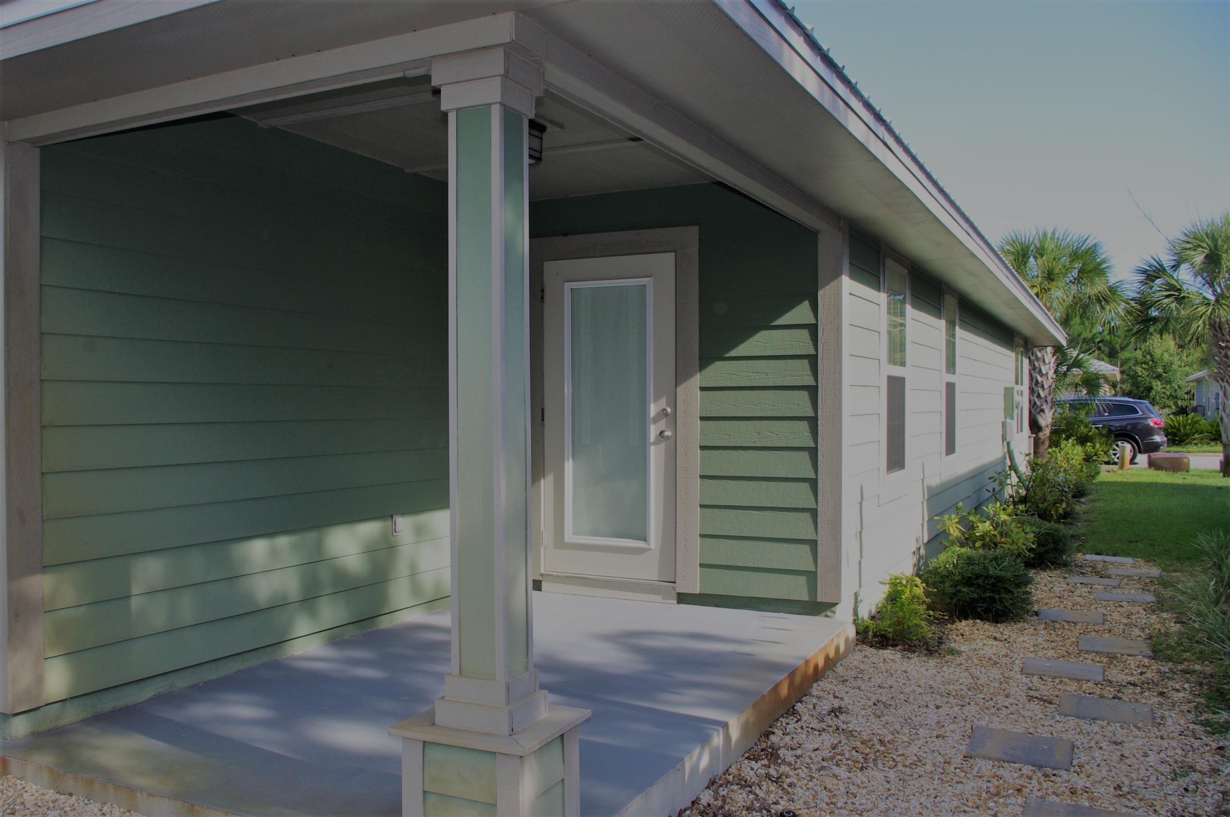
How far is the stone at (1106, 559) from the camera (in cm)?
839.0
